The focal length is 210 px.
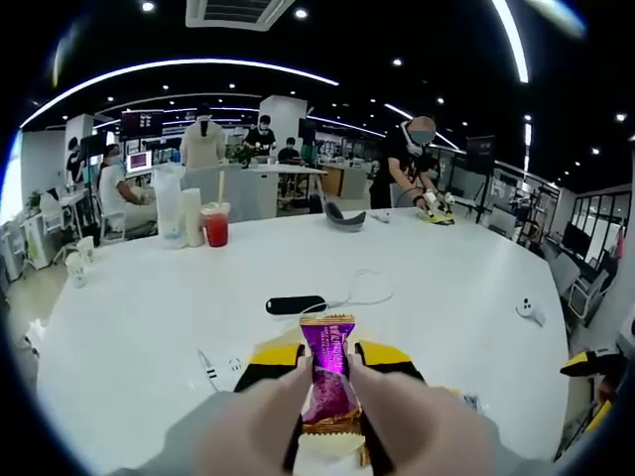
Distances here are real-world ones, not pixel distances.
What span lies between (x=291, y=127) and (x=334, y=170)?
1.80 m

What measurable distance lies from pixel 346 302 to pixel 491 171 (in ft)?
5.66

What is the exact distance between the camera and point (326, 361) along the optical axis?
0.353 feet

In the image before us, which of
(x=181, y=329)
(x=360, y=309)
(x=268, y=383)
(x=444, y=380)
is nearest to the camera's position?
(x=268, y=383)

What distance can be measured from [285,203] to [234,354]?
377.2 cm

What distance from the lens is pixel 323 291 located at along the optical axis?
46.6 cm

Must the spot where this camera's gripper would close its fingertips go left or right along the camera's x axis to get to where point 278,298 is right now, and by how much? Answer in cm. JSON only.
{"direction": "left", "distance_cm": 8.9}

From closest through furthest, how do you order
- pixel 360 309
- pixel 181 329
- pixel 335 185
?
pixel 181 329, pixel 360 309, pixel 335 185

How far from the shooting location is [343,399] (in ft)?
0.30

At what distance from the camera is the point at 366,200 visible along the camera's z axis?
468.5 cm

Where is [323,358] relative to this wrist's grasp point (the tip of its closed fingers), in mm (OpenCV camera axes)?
(2, 15, -16)

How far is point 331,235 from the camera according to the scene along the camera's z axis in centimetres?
76.8

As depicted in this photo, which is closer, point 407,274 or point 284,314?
point 284,314

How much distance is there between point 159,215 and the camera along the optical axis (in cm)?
46.7

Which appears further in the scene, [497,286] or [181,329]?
[497,286]

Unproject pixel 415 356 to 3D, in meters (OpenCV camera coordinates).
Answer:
(0.162, 0.198, 0.311)

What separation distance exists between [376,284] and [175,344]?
0.47 metres

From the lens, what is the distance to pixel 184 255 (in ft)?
1.67

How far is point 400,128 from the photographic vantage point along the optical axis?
1.29 metres

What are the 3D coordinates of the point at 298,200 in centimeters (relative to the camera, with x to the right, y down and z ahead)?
(-50.5, -86.3, 395.7)

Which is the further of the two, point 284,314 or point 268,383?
point 284,314

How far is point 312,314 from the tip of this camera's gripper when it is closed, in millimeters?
267

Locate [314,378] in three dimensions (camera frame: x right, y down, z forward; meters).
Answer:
(-0.006, 0.075, 0.101)

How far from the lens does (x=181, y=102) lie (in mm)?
3609

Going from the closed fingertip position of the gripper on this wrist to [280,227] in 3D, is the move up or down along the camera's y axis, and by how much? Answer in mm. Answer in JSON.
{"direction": "up", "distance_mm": 118}

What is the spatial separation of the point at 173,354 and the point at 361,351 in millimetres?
326

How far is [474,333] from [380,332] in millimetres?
239
